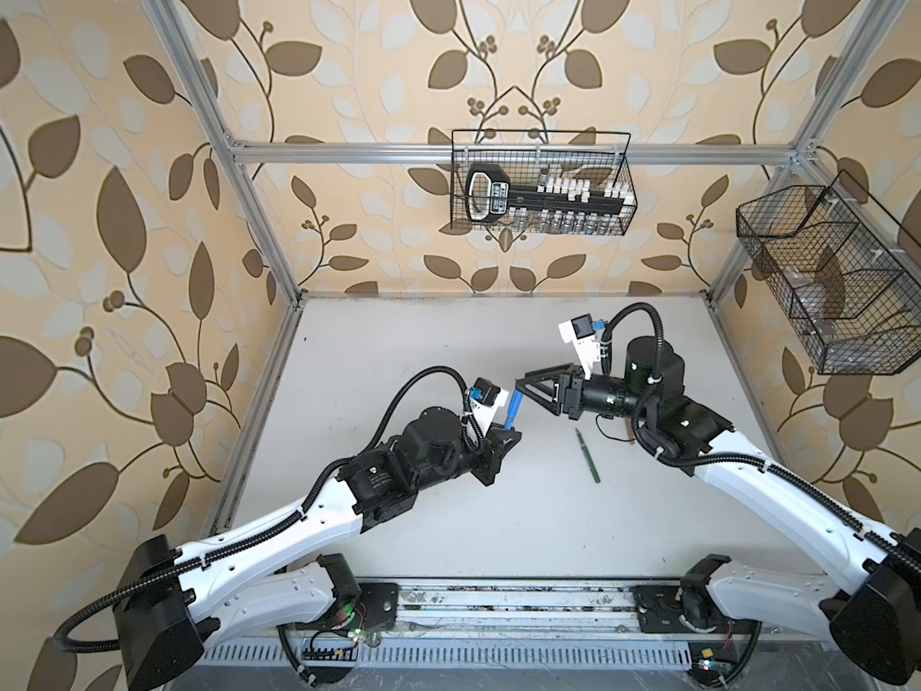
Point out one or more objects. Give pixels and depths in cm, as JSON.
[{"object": "green pen", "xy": [590, 463], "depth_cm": 91.3}, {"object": "aluminium base rail", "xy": [432, 626], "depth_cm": 74.0}, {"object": "black tool with white bits", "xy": [570, 192], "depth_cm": 83.2}, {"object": "aluminium frame back bar", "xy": [591, 153], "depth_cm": 91.5}]
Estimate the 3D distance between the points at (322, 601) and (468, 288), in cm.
83.2
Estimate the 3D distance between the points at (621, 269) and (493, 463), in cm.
77.5
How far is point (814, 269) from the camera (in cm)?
84.2
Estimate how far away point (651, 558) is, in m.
0.815
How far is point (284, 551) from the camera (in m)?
0.462
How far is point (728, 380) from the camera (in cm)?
107.4
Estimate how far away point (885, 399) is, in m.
0.743
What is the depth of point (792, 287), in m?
0.711
